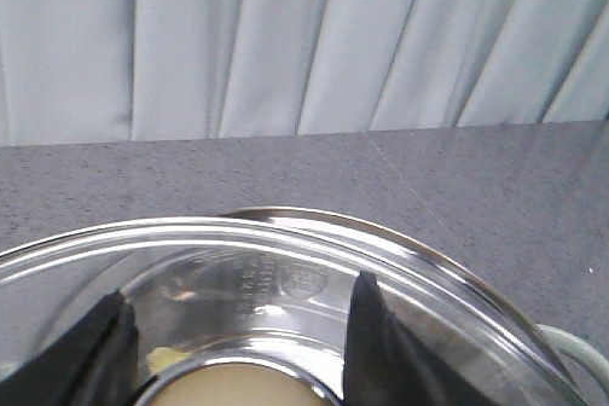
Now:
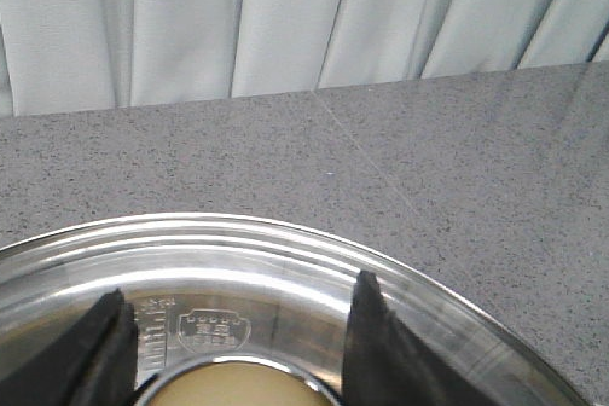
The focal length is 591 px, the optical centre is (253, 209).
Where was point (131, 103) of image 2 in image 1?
[219, 135]
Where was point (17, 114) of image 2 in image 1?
[133, 139]
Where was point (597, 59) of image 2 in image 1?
out of view
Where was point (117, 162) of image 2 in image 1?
[210, 179]
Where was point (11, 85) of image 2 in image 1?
[133, 117]
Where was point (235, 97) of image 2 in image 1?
[300, 134]
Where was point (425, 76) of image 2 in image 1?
[460, 125]
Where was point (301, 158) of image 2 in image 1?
[354, 184]
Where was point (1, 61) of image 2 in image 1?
[128, 98]
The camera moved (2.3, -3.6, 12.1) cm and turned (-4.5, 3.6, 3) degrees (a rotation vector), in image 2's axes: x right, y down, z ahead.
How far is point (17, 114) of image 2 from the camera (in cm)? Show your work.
Match in image 1: (133, 139)
Lens distortion: small
With the camera's turn undone = (133, 139) rotated by (4.5, -3.6, -3) degrees = (87, 98)
Shift in x = 87 − 17 = 70 px
Pixels from centre = 87 − 253 = -166 px
Depth = (focal length × move right − pixels from centre × move ahead) ÷ shift = (591 × 2.3 − (-166) × 12.1) ÷ 70 = (1359.3 − (-2008.6)) ÷ 70 = 3367.9 ÷ 70 = 48.1 cm
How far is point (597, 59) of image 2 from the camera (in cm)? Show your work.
Match in image 1: out of view, so can't triangulate
Estimated depth ≈ 73.5 cm
